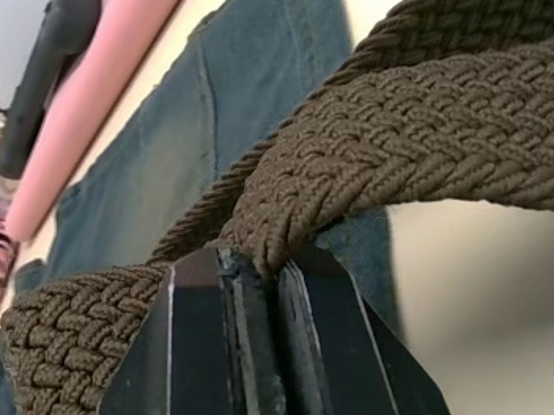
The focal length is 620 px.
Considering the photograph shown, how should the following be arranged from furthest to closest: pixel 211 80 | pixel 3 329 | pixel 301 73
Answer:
pixel 211 80
pixel 301 73
pixel 3 329

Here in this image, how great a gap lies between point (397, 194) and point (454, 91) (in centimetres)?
1.6

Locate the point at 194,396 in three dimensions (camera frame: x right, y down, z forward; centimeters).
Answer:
(-0.8, 1.8, 5.8)

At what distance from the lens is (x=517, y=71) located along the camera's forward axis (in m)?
0.08

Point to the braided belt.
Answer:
(537, 121)

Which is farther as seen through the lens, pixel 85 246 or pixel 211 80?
pixel 85 246

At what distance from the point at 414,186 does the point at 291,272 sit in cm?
1.9

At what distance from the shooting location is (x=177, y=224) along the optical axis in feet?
0.51

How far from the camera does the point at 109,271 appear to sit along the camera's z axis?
97 mm

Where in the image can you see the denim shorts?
(175, 183)

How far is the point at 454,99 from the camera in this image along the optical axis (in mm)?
83

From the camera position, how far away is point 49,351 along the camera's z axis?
8.6 cm

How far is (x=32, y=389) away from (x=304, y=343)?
0.144ft

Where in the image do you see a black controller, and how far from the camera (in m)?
(49,19), 0.483 m

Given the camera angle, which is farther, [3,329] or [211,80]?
[211,80]

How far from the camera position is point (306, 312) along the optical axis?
70 millimetres

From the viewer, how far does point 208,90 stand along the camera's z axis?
305 millimetres

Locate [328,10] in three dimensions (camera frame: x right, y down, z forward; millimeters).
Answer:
(18, -72, 231)

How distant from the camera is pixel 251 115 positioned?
0.25m
